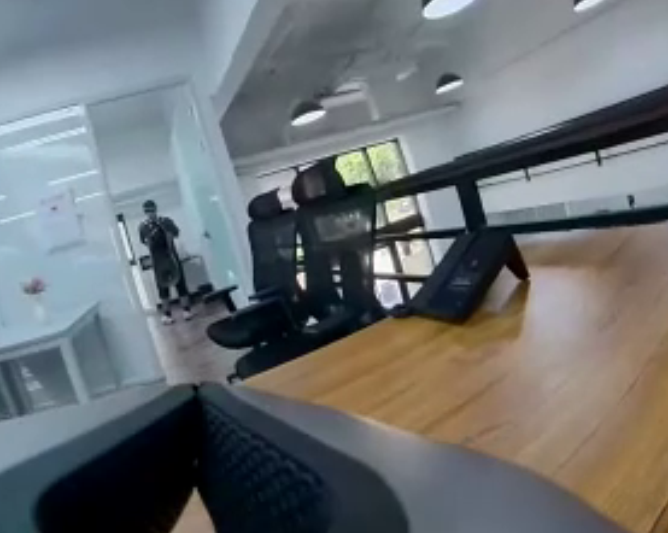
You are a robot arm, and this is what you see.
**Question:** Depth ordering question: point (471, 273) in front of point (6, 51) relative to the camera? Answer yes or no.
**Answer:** Yes

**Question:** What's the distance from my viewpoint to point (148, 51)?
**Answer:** Roughly 2.46m

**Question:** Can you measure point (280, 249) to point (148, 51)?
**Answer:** Roughly 2.11m

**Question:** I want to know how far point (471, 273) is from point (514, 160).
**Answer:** Roughly 0.53m

